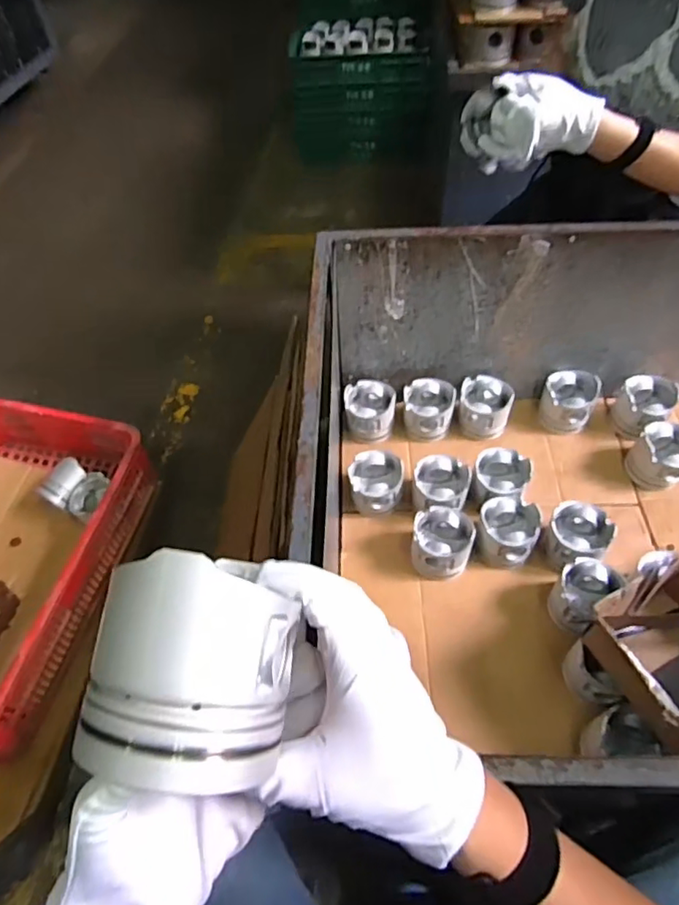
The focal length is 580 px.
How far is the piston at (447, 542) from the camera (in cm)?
92.1
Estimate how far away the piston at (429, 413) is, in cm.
108.3
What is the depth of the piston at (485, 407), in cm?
107.6
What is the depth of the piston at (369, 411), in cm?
109.1
